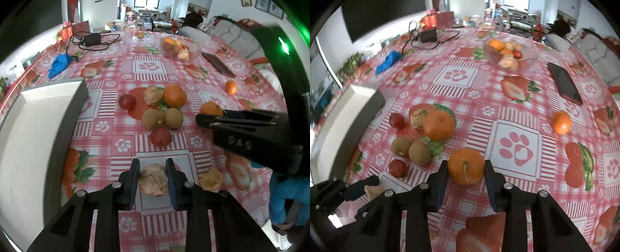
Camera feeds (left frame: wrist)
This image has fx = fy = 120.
Q1. Distance of the pale papery husk fruit seen at <153, 182> relative to the spot at pixel <166, 231>? A rough figure will do. Use a full sentence.
A1. The spot at pixel <166, 231> and the pale papery husk fruit seen at <153, 182> sit about 0.06 metres from each other.

Q2. Distance of the spot at pixel <214, 159> relative to the spot at pixel <105, 87>? A rough figure will do. Use a full sentence.
A2. The spot at pixel <105, 87> and the spot at pixel <214, 159> sit about 0.21 metres from each other.

Q3. Distance of the spot at pixel <107, 46> relative to the spot at pixel <207, 114>? A rough figure will do. Use a full sentence.
A3. The spot at pixel <207, 114> and the spot at pixel <107, 46> sit about 0.37 metres from each other.

Q4. Distance of the spot at pixel <174, 97> relative to the spot at pixel <91, 153>? A rough figure will do. Use a full sentence.
A4. The spot at pixel <91, 153> and the spot at pixel <174, 97> sit about 0.13 metres from each other.

Q5. Estimate how far from the lens the pale papery husk fruit seen at <153, 182> is. A rough figure will do. Use a full sentence.
A5. The range from the camera to the pale papery husk fruit seen at <153, 182> is 0.11 metres.

Q6. Please tell me whether the spot at pixel <105, 87> or the spot at pixel <91, 153> is farther from the camera. Use a full sentence.
A6. Of the spot at pixel <105, 87> and the spot at pixel <91, 153>, the camera is farther from the spot at pixel <105, 87>.

